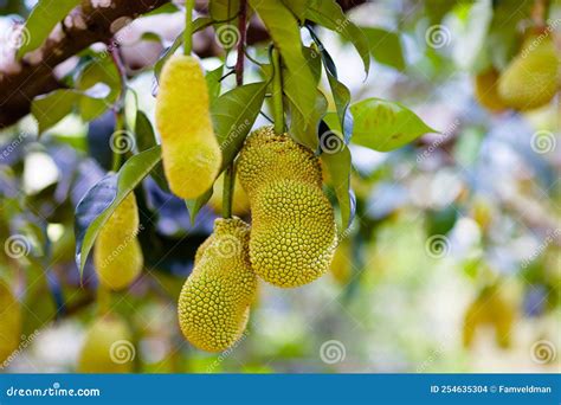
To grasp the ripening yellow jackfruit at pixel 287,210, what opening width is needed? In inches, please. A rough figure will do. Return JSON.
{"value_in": 4}
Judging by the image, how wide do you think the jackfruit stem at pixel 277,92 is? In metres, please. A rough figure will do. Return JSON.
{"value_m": 0.01}
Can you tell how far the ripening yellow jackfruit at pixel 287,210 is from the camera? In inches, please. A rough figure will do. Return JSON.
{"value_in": 58}
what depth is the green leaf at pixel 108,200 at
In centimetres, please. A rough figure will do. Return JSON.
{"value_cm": 159}
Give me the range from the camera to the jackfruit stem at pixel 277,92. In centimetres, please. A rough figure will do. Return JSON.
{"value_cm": 153}
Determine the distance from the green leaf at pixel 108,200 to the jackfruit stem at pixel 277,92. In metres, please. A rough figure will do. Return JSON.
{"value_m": 0.25}
